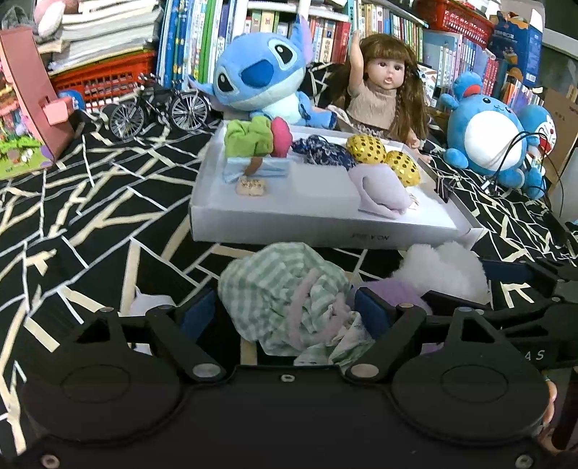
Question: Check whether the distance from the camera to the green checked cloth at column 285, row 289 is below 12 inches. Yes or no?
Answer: Yes.

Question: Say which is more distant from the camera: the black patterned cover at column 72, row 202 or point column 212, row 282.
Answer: black patterned cover at column 72, row 202

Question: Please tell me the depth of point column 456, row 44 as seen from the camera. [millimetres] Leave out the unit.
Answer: 451

